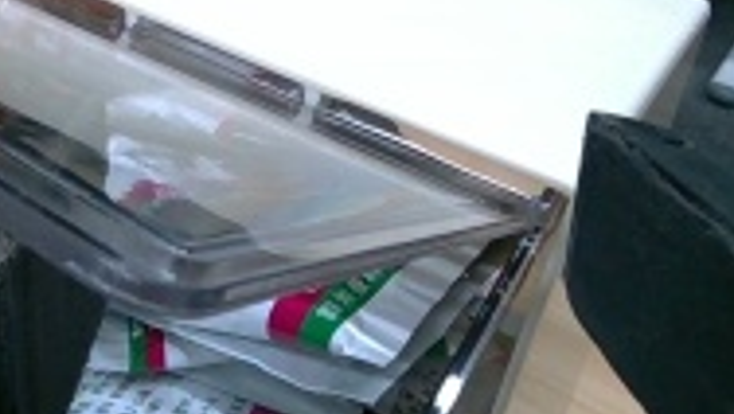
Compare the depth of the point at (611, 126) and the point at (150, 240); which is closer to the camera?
the point at (150, 240)
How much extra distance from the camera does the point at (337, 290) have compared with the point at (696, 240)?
7 centimetres
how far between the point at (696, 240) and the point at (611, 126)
2 centimetres
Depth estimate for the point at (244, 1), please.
16 centimetres
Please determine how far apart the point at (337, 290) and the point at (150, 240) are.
8 centimetres
